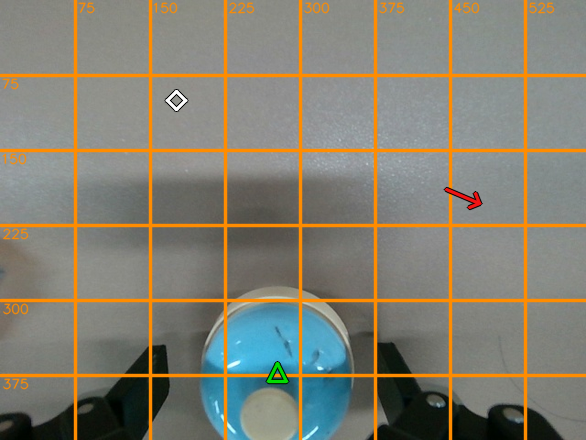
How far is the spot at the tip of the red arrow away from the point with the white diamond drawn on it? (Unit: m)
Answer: 0.132 m
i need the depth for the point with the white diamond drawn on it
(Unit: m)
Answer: 0.145 m
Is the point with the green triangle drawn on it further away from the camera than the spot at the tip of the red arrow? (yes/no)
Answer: no
